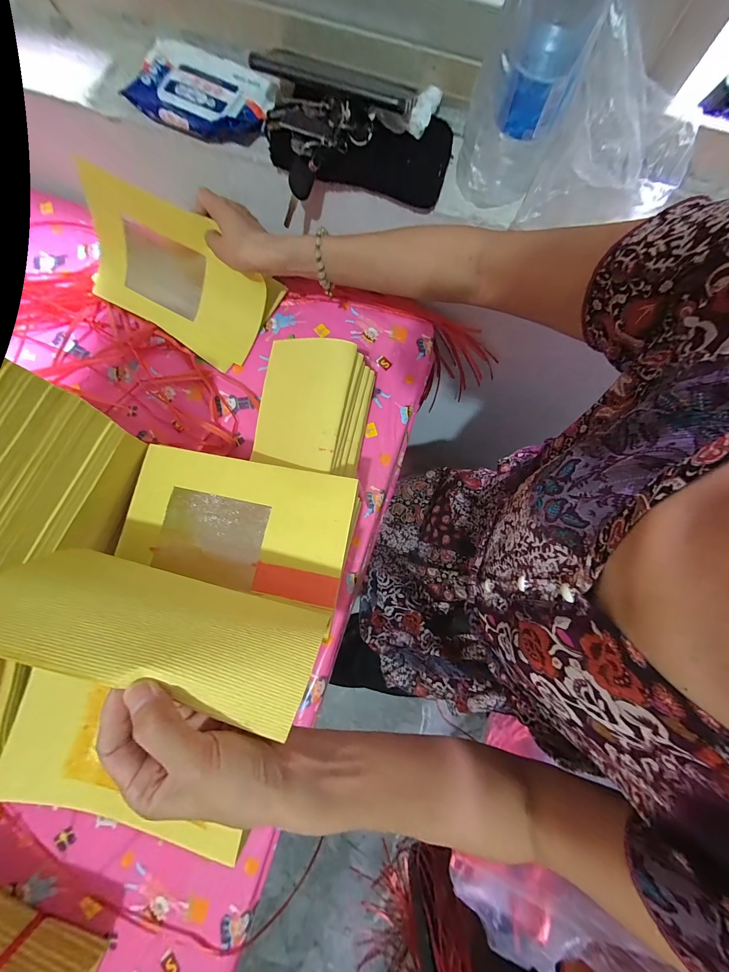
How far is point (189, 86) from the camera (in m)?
0.382
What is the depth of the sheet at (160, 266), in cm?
44.0
